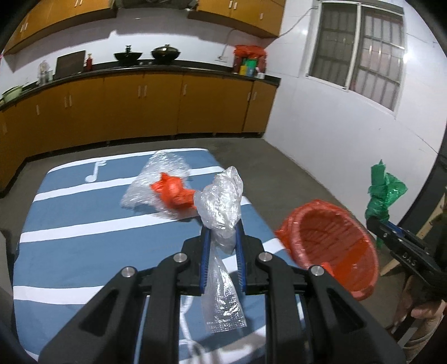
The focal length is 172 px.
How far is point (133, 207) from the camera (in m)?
0.31
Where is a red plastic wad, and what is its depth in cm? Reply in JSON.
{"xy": [174, 193], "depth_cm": 29.0}
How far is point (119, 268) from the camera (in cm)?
20.7
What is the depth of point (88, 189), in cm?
32.0
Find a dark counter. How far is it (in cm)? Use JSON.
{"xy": [139, 68], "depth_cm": 114.1}
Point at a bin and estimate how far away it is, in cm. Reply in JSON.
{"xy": [335, 238], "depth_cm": 43.1}
